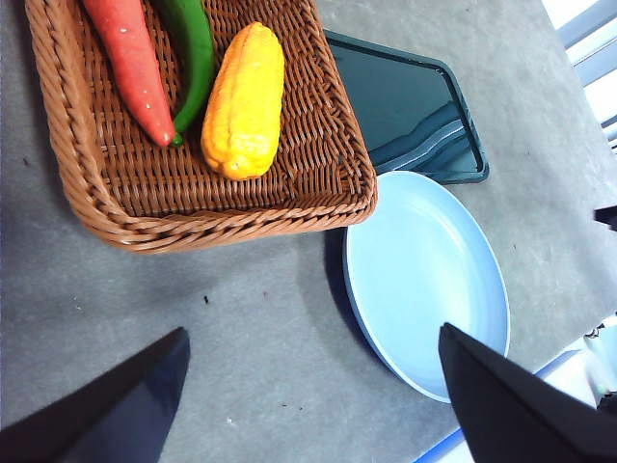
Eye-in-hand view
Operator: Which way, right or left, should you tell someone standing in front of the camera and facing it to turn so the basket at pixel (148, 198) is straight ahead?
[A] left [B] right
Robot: B
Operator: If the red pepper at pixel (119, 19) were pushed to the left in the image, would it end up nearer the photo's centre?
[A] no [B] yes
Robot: A
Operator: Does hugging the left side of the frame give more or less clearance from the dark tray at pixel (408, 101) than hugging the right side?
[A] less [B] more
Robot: B
